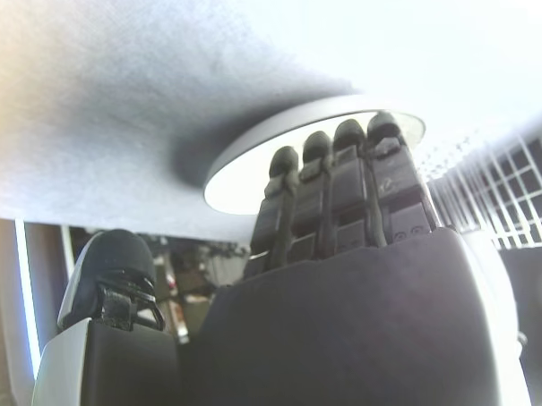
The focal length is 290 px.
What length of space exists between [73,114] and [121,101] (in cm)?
2.5

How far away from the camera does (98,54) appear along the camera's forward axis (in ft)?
0.416

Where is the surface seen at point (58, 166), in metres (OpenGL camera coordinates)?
(-0.136, 0.023, -0.198)

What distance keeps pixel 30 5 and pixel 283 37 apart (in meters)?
0.098

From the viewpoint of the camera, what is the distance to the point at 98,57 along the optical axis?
0.128 meters

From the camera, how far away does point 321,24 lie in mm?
145

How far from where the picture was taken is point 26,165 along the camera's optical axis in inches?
7.29

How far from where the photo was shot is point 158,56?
0.448 feet

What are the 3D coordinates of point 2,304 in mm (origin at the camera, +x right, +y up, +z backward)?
(-399, -151, -447)

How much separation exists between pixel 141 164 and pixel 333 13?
0.536 feet

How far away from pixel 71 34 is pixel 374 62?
0.160 metres

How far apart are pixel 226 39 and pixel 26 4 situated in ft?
0.234

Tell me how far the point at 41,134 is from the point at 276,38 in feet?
0.433

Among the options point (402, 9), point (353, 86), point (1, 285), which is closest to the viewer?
point (402, 9)

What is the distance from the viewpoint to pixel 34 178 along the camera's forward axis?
0.202 metres

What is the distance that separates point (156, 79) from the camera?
150 mm

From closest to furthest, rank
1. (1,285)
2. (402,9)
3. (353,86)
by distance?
(402,9), (353,86), (1,285)

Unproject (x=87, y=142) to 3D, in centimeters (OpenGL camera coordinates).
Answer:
(-10.8, 3.5, -18.2)

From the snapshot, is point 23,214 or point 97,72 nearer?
point 97,72

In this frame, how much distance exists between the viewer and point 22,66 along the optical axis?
0.121 meters

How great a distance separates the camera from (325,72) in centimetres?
18.4

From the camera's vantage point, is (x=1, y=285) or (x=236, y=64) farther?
(x=1, y=285)
